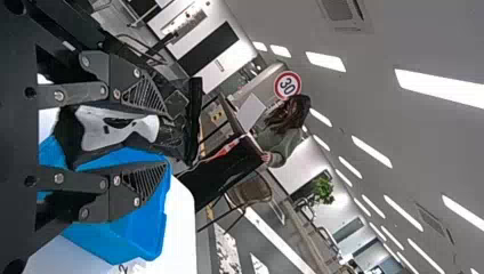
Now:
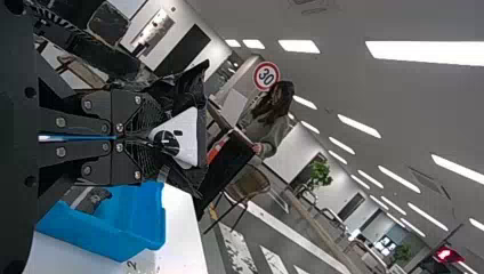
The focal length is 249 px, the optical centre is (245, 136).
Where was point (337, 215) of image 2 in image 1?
[332, 236]
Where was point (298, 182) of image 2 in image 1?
[299, 195]
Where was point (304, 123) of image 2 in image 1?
[316, 138]
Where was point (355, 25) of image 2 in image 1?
[387, 51]
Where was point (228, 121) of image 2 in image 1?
[242, 125]
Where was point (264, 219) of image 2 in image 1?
[259, 227]
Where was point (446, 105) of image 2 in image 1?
[468, 148]
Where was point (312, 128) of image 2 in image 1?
[323, 144]
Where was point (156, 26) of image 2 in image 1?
[189, 17]
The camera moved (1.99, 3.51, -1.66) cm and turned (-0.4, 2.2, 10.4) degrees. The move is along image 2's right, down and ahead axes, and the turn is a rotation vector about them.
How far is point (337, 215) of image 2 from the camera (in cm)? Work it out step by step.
Same point in image 1: (332, 236)
Lens distortion: small
Corrected for the turn = (332, 236) rotated by (0.4, -2.2, -10.4) degrees = (337, 216)
Shift in y = 216 - 215 = 1 px, too small to triangulate
Depth by eye ~ 616.6 cm
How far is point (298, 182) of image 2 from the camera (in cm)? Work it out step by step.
Same point in image 1: (299, 195)
Lens distortion: small
Corrected for the turn = (299, 195) rotated by (0.4, -2.2, -10.4) degrees = (299, 183)
Shift in x = 299 - 298 = 1 px, too small to triangulate
Depth by eye ~ 629.3 cm
